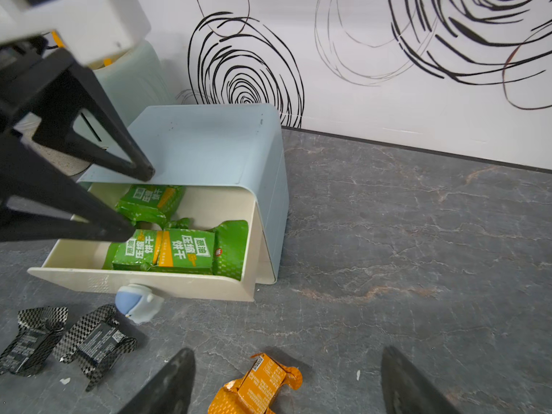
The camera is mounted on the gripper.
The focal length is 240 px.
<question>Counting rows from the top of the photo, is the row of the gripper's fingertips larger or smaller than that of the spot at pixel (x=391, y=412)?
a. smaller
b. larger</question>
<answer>a</answer>
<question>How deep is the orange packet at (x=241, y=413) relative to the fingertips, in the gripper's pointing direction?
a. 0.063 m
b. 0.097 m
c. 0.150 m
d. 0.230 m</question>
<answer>a</answer>
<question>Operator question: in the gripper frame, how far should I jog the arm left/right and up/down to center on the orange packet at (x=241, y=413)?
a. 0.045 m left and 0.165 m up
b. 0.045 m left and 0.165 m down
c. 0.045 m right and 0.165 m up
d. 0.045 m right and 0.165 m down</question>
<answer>b</answer>
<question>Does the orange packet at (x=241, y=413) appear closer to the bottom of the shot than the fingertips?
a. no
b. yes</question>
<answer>b</answer>
